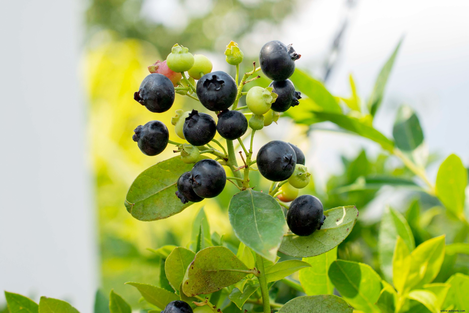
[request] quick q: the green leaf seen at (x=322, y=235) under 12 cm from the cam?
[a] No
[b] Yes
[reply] a
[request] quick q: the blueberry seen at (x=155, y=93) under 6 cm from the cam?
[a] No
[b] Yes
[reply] a
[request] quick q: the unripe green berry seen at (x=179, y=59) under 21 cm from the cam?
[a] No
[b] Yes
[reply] b
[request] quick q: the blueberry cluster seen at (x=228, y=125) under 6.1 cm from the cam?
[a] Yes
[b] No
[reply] b
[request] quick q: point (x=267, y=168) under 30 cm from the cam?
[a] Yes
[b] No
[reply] a
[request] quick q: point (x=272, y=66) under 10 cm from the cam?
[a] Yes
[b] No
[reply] b
